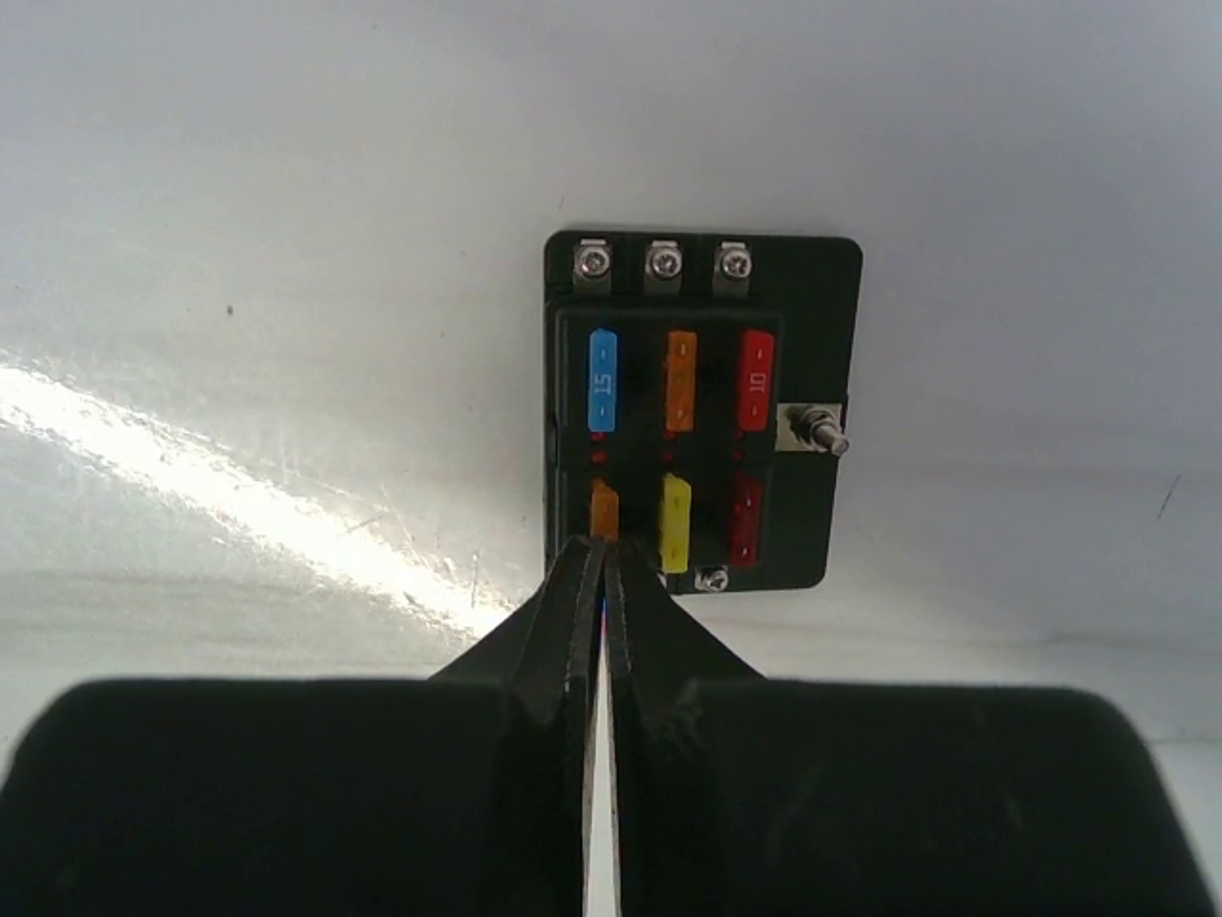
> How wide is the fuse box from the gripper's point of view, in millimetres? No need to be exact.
68
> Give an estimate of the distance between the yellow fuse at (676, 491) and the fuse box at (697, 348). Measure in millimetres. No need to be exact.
30
